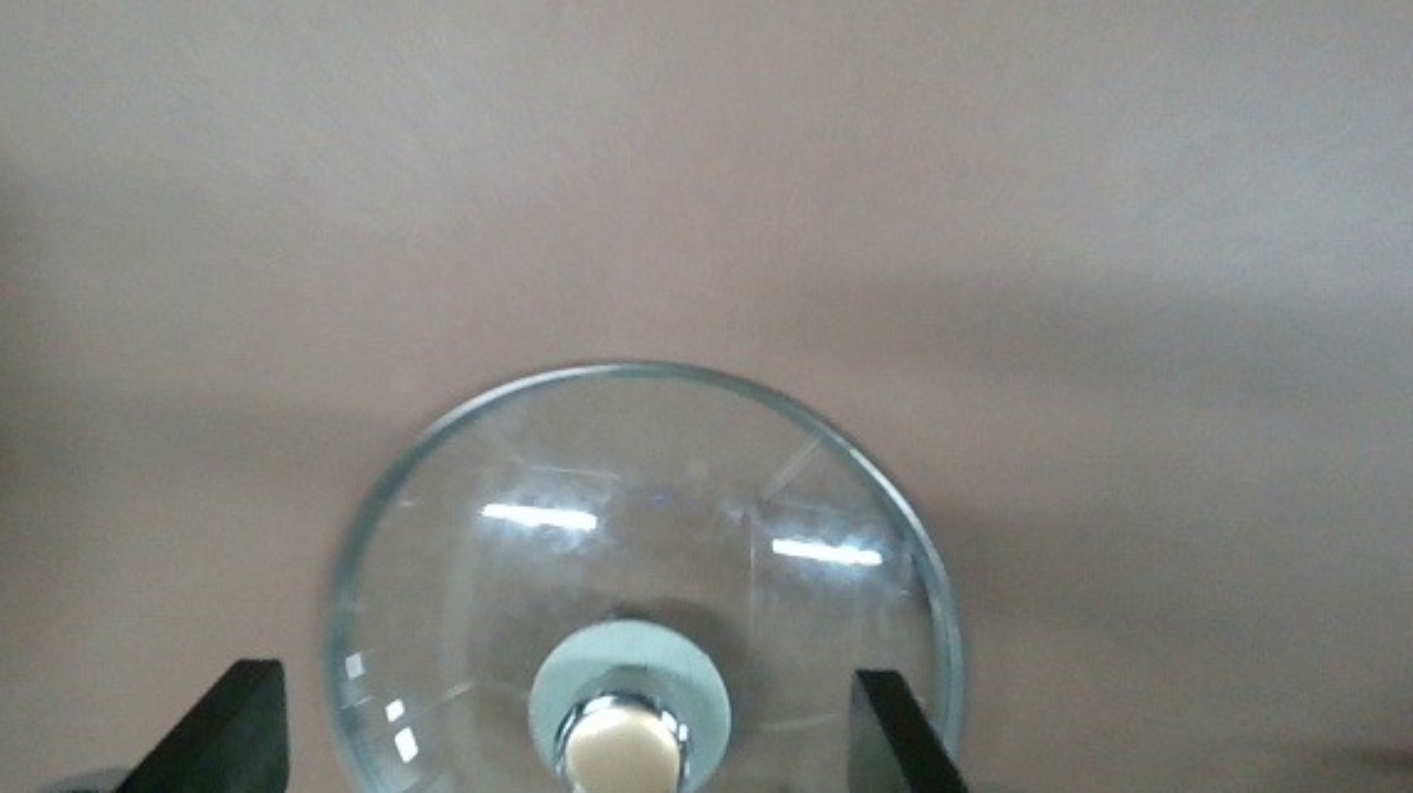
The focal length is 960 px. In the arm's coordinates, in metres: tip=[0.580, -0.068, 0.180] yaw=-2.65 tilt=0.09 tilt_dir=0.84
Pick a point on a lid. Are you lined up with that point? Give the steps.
Lid: at (648, 497)
Going straight down, the gripper lands at: (645, 468)
Error right in the picture ≈ 0.000 m
Error up in the picture ≈ -0.010 m
Picture right, in the arm's axes = (cos(yaw), sin(yaw)) = (cos(-2.65), sin(-2.65)) = (-0.882, -0.472)
Picture up, in the arm's axes = (-sin(yaw), cos(yaw)) = (0.472, -0.882)
Move = error right · picture right + error up · picture up = 0.000 · (-0.882, -0.472) + (-0.010) · (0.472, -0.882) = (-0.005, 0.009) m
Target = tip + move = (0.580, -0.068) + (-0.005, 0.009) = (0.575, -0.059) m
Length of the move = √((-0.005)² + 0.009²) = 0.010 m
Lined up (within 0.02 m)? 0.010 < 0.02, so yes
